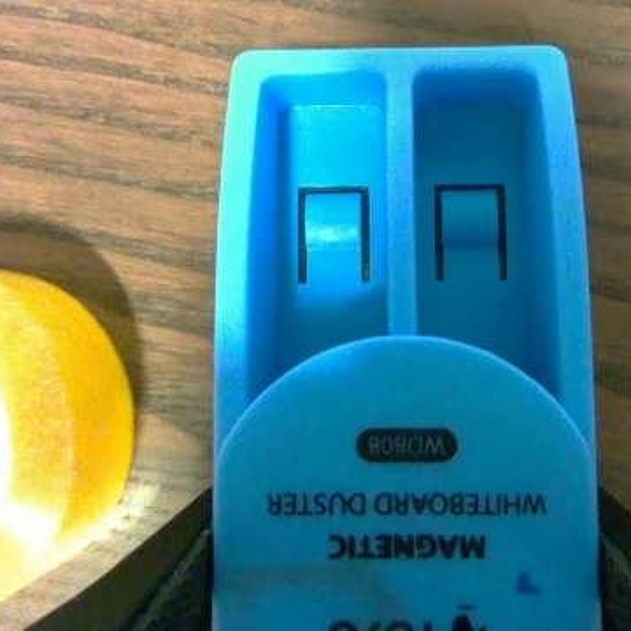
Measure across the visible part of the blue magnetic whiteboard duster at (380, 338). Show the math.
Physical size ≈ 5.4 cm
Edges: (214, 338), (593, 338)
Apparent size = 593 − 214 = 379 px
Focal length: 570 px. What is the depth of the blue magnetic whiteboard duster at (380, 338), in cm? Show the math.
Depth = focal length × physical size ÷ apparent size = 570 × 5.4 ÷ 379 = 8.1 cm
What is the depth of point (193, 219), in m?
0.104
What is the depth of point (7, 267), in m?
0.105
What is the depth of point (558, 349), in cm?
8.1
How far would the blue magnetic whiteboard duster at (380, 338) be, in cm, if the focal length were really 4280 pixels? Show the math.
Depth = focal length × physical size ÷ apparent size = 4280 × 5.4 ÷ 379 = 61.0 cm
